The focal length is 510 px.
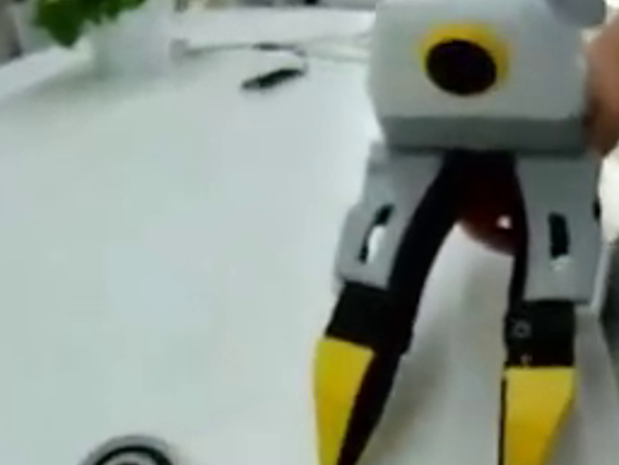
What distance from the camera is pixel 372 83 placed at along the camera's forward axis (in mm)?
174

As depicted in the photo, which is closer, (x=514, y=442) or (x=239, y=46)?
(x=514, y=442)

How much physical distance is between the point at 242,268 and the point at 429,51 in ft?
0.533

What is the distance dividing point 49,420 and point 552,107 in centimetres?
22.3

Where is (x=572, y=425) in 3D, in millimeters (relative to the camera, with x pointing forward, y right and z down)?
(171, 100, 76)

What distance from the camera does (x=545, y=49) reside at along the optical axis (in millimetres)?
140

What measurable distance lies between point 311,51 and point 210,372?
736 mm

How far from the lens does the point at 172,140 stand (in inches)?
18.32

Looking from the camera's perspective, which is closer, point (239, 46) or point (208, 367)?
point (208, 367)

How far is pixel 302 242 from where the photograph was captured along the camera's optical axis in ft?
0.978

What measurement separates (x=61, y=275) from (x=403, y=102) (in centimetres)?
21.5

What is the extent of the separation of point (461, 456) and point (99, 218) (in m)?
0.274

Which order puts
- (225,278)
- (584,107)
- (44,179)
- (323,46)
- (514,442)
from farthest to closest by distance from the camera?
(323,46)
(44,179)
(225,278)
(584,107)
(514,442)

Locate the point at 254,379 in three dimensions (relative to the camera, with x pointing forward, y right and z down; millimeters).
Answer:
(204, -24, 59)

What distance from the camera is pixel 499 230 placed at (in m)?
0.212

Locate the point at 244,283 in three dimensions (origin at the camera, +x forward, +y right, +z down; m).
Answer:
(0.264, -0.034, 0.026)

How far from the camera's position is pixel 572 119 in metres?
0.154

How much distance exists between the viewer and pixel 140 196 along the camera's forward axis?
1.185 feet

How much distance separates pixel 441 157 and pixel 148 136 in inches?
14.37

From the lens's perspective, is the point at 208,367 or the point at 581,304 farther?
the point at 208,367

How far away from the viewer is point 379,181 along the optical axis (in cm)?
20.0

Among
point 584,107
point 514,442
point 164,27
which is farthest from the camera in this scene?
point 164,27

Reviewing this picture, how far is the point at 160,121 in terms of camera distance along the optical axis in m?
0.523
